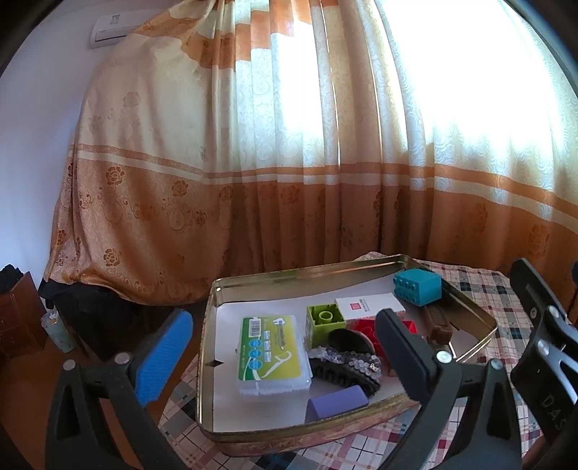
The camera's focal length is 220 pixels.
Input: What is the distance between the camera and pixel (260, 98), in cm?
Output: roughly 87.0 centimetres
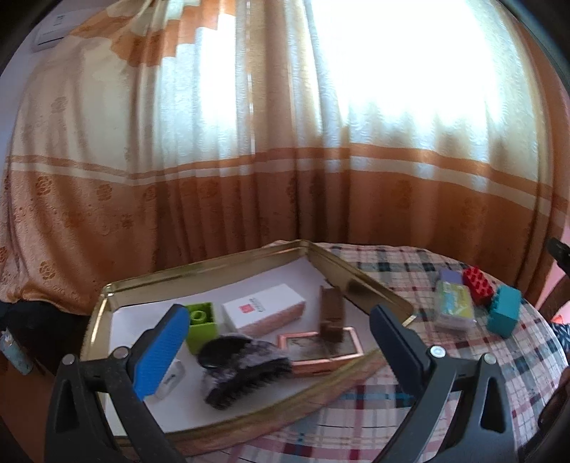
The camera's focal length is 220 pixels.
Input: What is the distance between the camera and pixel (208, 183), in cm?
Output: roughly 81.2 centimetres
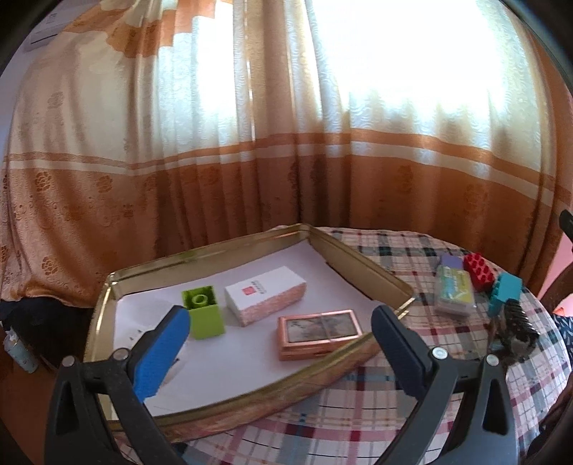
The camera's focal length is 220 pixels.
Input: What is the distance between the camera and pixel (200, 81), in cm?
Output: roughly 63.7 centimetres
